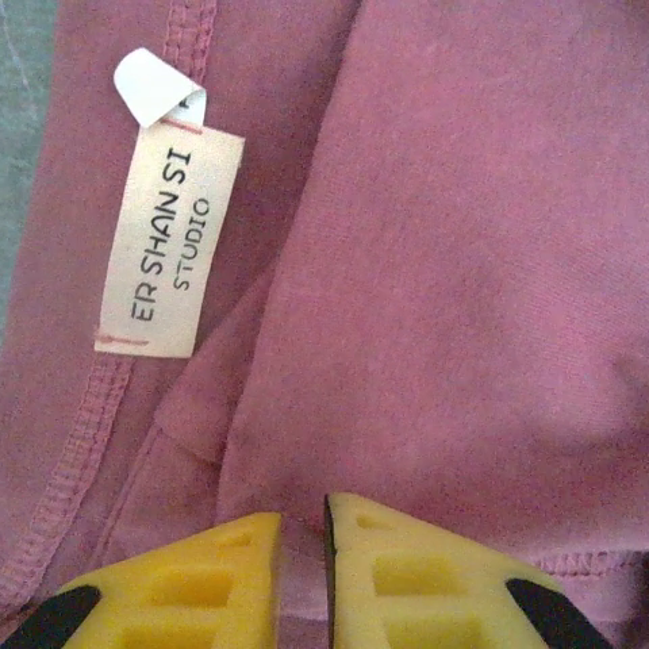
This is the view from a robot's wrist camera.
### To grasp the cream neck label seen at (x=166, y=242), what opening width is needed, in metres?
0.017 m, roughly.

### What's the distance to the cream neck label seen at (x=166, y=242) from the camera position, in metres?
Around 0.089 m.

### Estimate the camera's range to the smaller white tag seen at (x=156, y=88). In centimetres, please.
I'd estimate 8.3 cm.

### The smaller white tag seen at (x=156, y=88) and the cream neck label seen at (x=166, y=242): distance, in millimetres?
Estimated: 24 mm.

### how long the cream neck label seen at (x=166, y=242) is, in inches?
I make the cream neck label seen at (x=166, y=242) about 1.6 in.

